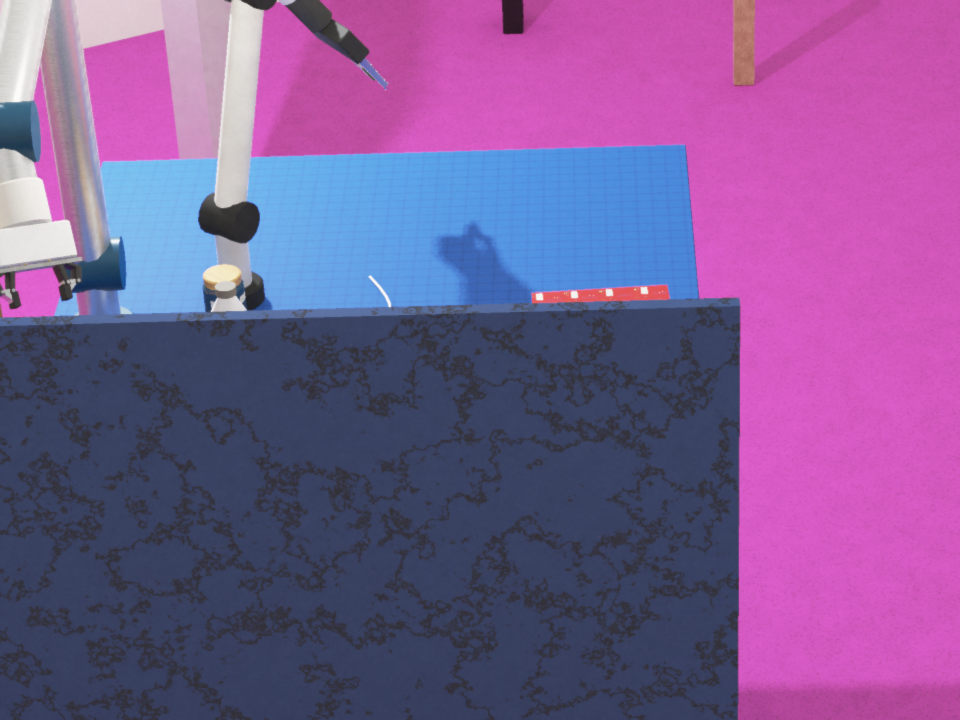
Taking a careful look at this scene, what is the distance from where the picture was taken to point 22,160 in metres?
3.456

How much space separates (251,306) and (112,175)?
1.809ft

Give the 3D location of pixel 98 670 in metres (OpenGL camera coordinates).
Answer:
(-0.486, -0.396, -3.387)

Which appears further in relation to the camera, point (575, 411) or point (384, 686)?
point (384, 686)

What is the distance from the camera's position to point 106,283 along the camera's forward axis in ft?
13.006

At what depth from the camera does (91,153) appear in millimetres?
3860

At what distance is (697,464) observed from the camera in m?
3.198

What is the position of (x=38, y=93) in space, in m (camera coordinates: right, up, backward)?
(-1.161, 0.701, -6.987)

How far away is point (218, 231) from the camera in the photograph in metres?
4.050

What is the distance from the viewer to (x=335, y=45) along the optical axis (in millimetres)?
4194

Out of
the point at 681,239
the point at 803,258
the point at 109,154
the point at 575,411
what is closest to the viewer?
the point at 575,411

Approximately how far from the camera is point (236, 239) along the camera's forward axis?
159.02 inches

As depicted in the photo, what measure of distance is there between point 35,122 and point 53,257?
0.181 m

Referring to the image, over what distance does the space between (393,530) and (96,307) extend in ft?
3.009

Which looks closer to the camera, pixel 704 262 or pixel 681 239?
pixel 681 239

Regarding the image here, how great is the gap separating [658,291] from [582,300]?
116mm

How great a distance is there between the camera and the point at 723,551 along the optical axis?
326.4 cm

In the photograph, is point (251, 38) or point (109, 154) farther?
point (109, 154)

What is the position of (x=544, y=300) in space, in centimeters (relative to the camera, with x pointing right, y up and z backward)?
(9.7, 8.9, -399.1)

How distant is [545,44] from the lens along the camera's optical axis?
23.291 feet

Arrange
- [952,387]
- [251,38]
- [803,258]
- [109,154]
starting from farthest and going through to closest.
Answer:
[109,154]
[803,258]
[952,387]
[251,38]

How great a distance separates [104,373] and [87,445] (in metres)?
0.107

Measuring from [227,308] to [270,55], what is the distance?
337.8cm
